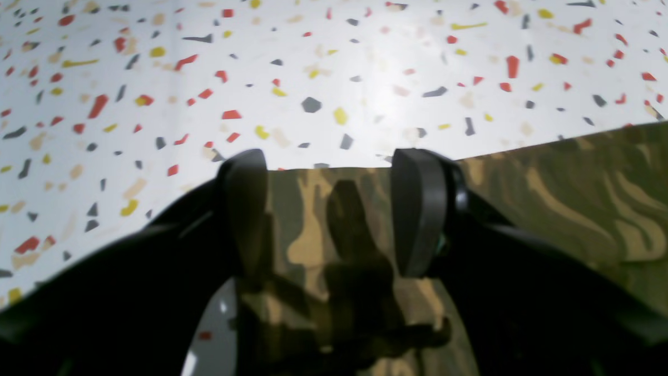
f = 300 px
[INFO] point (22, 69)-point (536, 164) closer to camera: point (536, 164)
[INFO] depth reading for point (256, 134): 8.2 inches
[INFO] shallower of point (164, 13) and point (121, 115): point (121, 115)
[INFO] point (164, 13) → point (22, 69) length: 4.6 inches
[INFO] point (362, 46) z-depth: 9.0 inches
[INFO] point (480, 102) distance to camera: 8.1 inches
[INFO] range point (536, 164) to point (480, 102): 2.2 inches
